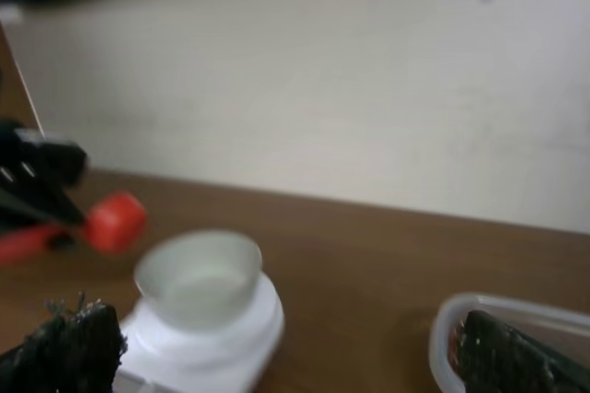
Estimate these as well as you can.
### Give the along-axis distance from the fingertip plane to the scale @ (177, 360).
14.4 cm

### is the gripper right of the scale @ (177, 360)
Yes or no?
yes

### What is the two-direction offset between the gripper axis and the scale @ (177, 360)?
left: 10.1 cm / down: 18.3 cm

